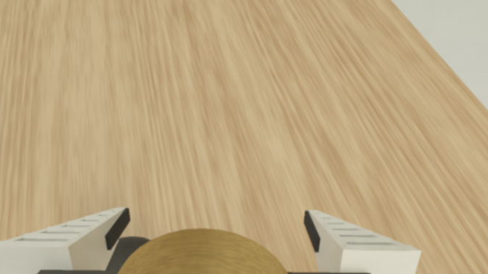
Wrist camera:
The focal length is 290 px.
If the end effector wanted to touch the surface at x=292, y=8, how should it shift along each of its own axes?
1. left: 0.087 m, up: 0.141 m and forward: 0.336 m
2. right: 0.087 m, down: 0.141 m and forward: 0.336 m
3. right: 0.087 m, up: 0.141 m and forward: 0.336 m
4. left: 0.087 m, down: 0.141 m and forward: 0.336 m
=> 3
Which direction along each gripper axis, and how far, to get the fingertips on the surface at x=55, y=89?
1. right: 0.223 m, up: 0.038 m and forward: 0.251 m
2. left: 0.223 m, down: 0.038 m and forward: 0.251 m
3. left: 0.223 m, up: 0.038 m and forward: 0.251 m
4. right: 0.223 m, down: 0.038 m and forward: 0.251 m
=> 3
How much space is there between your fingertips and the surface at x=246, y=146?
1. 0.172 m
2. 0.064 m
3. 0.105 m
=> 1
